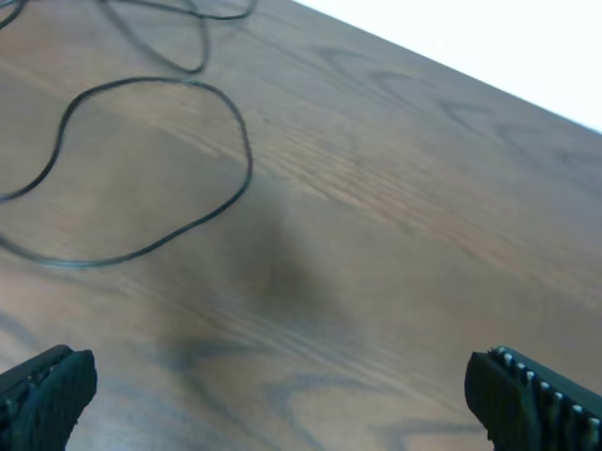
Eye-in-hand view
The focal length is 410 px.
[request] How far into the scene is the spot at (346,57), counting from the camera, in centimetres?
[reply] 60.7 cm.
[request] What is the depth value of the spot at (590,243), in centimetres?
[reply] It's about 55.4 cm away.
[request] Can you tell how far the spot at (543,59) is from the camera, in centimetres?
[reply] About 62.5 cm from the camera.
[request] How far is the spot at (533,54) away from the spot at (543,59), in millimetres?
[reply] roughly 18 mm
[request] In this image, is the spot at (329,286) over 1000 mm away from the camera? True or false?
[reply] false
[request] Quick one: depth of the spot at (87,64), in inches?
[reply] Looks like 18.3 in.
